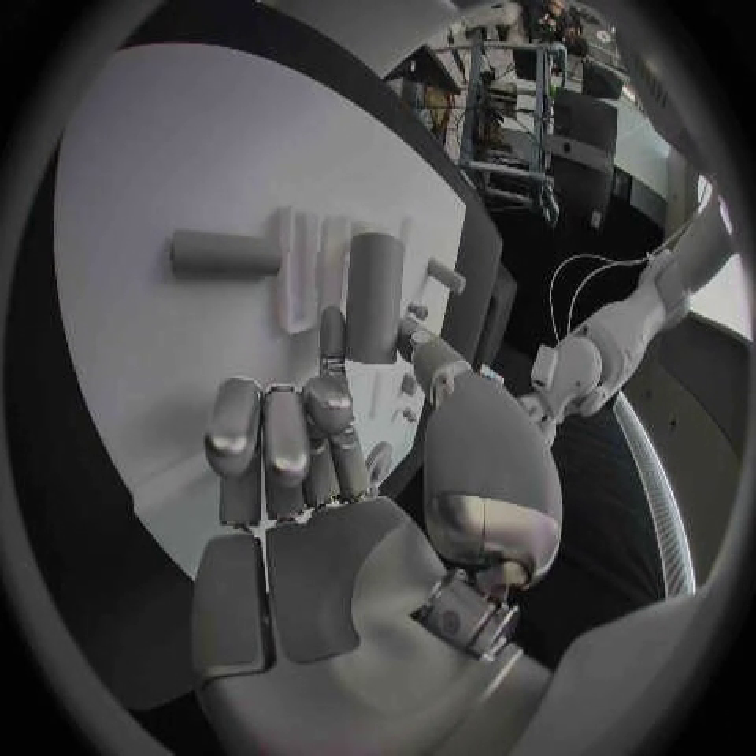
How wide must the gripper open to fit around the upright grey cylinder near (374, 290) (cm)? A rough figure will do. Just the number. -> 3
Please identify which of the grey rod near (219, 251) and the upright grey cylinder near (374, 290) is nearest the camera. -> grey rod
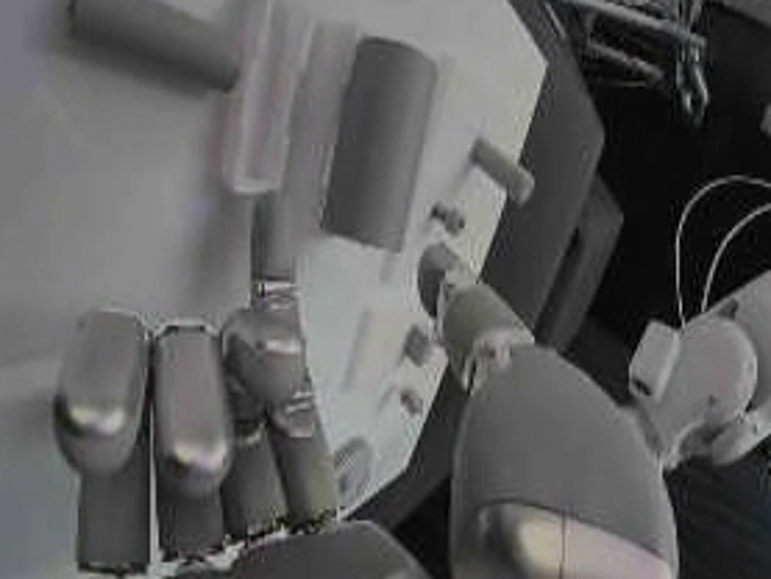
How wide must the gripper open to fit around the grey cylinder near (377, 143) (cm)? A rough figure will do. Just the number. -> 3
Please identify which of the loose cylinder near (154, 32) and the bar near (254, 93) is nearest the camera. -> loose cylinder
